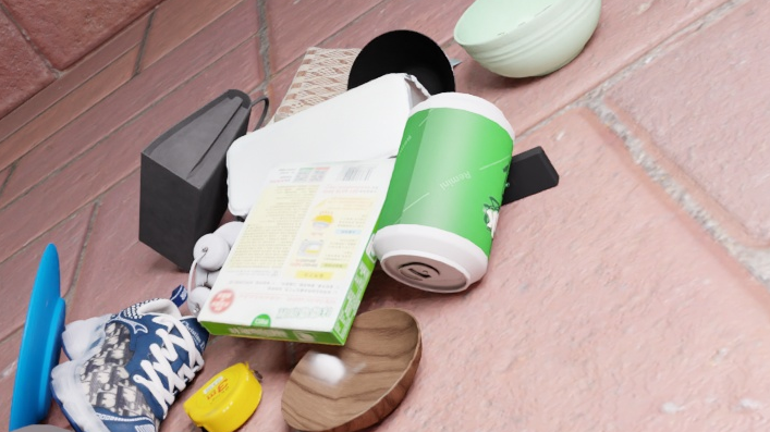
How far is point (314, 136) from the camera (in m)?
0.932
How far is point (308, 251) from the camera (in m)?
0.799
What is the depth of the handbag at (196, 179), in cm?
111.1
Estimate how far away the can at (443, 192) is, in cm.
77.4
